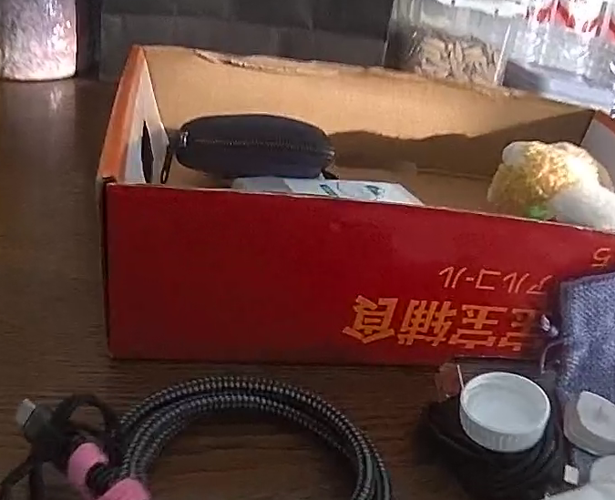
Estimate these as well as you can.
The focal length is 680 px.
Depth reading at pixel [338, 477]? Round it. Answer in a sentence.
The depth is 21 centimeters.

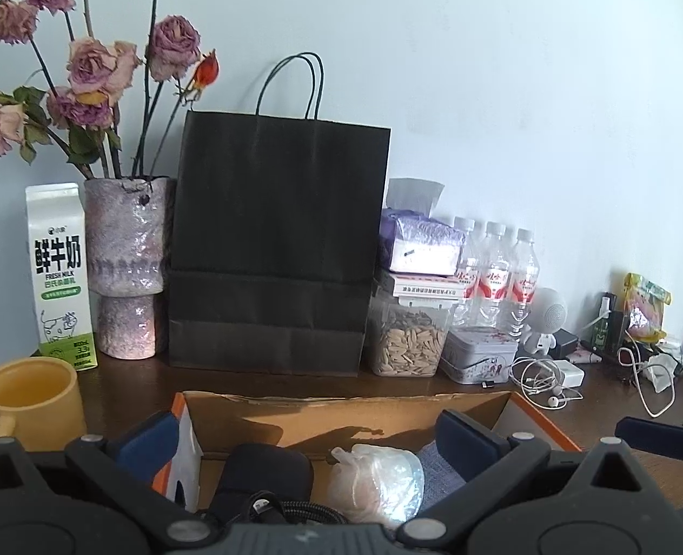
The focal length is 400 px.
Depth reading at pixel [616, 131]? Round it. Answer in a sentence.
The depth is 68 centimeters.

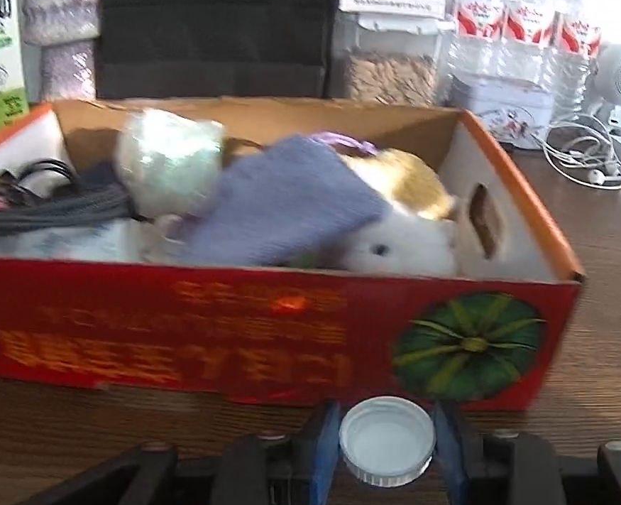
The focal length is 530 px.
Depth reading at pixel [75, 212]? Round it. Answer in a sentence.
The depth is 26 centimeters.

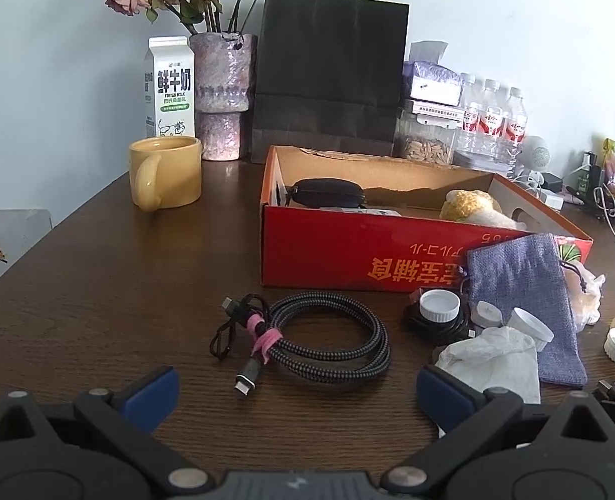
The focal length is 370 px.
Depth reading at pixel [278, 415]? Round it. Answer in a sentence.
The depth is 20 centimeters.

